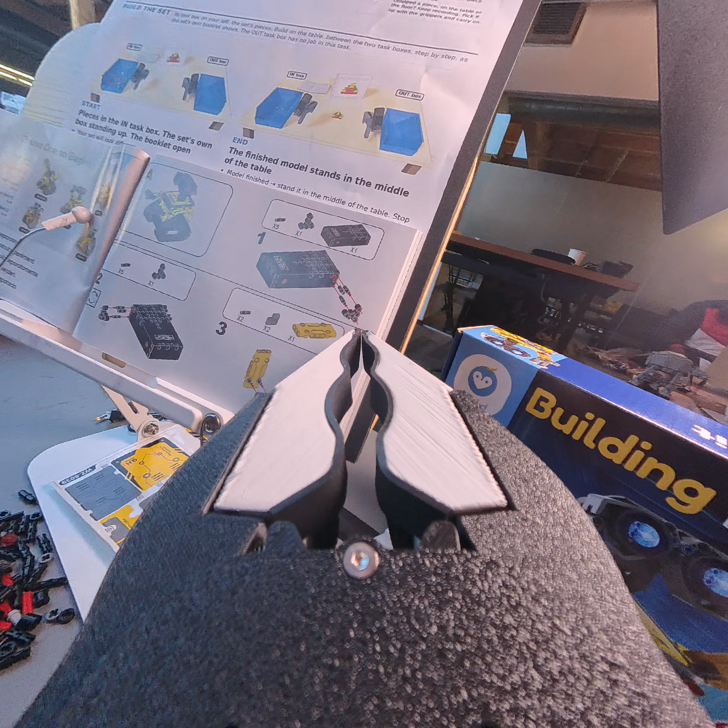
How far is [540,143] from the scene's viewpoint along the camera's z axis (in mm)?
3114

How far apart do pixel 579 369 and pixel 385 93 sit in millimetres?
214

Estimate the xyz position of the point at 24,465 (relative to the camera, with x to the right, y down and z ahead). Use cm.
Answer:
(-31.6, 9.4, 28.5)

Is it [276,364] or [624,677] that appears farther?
[276,364]

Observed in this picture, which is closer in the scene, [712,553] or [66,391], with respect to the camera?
[712,553]

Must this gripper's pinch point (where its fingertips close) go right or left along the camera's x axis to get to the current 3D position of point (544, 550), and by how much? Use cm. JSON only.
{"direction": "right", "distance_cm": 3.4}

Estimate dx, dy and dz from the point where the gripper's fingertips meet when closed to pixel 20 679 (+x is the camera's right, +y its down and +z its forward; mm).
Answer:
(-195, 193, 21)

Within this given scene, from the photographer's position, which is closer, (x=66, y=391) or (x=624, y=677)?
(x=624, y=677)

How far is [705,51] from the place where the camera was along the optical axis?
0.186 meters

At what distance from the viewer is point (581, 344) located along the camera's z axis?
5.478 feet

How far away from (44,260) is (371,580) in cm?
29.3

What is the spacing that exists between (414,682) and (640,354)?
199.5cm

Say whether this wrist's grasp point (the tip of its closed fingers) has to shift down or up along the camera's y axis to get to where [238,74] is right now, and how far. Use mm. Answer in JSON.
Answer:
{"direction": "up", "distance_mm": 171}

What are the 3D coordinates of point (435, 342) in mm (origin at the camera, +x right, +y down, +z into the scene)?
(799, -244, 3413)

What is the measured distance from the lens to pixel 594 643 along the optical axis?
0.142 ft

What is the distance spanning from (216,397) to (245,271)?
7.3 centimetres

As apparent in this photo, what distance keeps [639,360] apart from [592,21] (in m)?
3.030

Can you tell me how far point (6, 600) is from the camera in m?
0.196

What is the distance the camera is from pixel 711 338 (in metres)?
1.356

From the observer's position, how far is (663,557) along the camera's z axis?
158 mm

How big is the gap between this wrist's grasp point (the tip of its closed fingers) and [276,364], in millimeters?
50

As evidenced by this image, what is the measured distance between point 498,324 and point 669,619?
81.02 inches

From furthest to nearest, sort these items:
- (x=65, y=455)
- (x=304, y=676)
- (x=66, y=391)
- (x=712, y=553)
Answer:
(x=66, y=391), (x=65, y=455), (x=712, y=553), (x=304, y=676)

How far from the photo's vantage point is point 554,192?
300.5 cm

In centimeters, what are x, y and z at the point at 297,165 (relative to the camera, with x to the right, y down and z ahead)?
(-3.9, -11.7, 17.9)

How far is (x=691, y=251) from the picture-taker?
2542mm

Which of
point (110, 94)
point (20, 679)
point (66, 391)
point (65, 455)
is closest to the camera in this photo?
point (20, 679)
